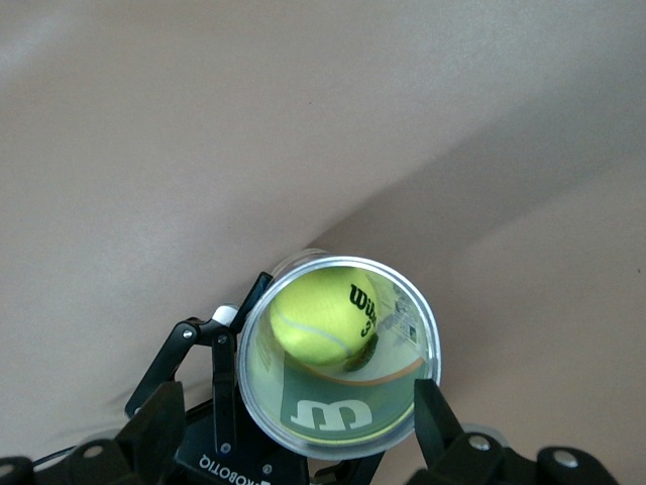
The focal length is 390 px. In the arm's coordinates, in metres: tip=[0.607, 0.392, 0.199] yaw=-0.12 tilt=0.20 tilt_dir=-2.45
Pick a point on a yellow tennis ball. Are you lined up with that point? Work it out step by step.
Yellow tennis ball: pixel (324, 315)
Spot straight below the gripper: (313, 340)
Gap right in the picture: about 0.005 m
Gap up in the picture: about 0.014 m
Picture right, in the arm's axes = (cos(yaw), sin(yaw)) = (cos(-0.12), sin(-0.12)) = (0.993, -0.120)
Picture up, in the arm's axes = (-sin(yaw), cos(yaw)) = (0.120, 0.993)
Move = gap right * picture right + gap up * picture up = 0.005 * (0.993, -0.120) + 0.014 * (0.120, 0.993) = (0.007, 0.013) m
Goal = tip + move = (0.607, 0.392) + (0.007, 0.013) = (0.614, 0.405) m
Distance to move = sqrt(0.007^2 + 0.013^2) = 0.015 m
Lined up (within 0.02 m)? 0.015 < 0.02, so yes
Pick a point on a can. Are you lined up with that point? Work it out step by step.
Can: pixel (326, 413)
Spot straight below the gripper: (313, 340)
Gap right in the picture: about 0.008 m
Gap up in the picture: about -0.027 m
Picture right, in the arm's axes = (cos(yaw), sin(yaw)) = (cos(-0.12), sin(-0.12)) = (0.993, -0.120)
Picture up, in the arm's axes = (-sin(yaw), cos(yaw)) = (0.120, 0.993)
Move = gap right * picture right + gap up * picture up = 0.008 * (0.993, -0.120) + (-0.027) * (0.120, 0.993) = (0.005, -0.028) m
Goal = tip + move = (0.607, 0.392) + (0.005, -0.028) = (0.612, 0.364) m
Distance to move = sqrt(0.005^2 + (-0.028)^2) = 0.028 m
Lined up (within 0.02 m)? 0.028 >= 0.02, so no
